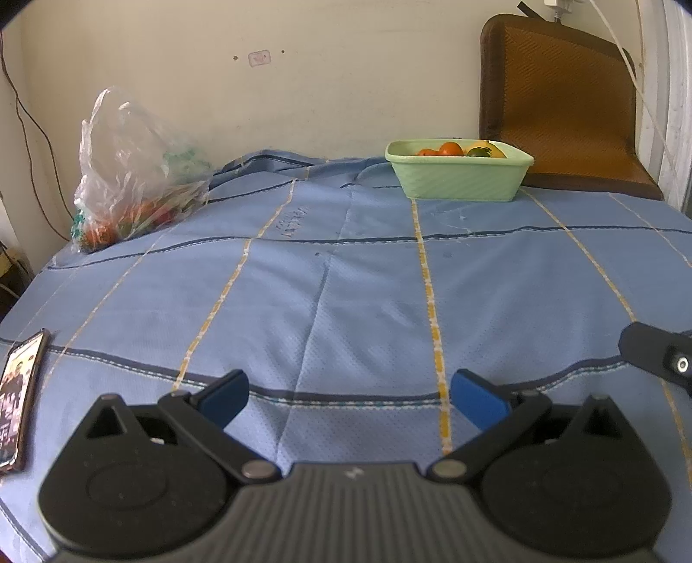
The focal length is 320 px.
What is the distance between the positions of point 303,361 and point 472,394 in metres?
0.096

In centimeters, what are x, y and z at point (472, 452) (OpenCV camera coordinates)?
(2.6, 3.4, 6.3)

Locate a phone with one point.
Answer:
(20, 393)

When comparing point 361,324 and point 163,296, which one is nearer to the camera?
point 361,324

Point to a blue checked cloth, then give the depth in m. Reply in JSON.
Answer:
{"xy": [346, 281], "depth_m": 0.231}

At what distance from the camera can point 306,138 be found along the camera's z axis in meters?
0.473

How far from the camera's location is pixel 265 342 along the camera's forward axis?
0.627ft

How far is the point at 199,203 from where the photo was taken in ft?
1.404

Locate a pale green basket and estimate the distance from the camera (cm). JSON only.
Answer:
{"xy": [458, 183], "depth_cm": 31.7}

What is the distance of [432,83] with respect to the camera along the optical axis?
0.412m

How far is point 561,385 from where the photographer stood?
0.140 meters

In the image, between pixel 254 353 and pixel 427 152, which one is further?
pixel 427 152

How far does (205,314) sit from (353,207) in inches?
7.70

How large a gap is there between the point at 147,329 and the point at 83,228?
0.312m

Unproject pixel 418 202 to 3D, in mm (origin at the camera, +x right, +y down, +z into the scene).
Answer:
(69, -101, 330)

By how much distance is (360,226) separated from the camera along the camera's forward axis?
0.300 metres

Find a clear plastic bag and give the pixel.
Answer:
(129, 173)

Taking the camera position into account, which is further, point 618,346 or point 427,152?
point 427,152

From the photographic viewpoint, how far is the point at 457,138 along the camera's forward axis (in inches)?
18.36

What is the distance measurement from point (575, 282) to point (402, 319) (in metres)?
0.140

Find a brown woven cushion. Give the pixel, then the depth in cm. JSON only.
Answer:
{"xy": [558, 100], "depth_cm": 38.3}

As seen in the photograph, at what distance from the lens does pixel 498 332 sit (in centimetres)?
17.5
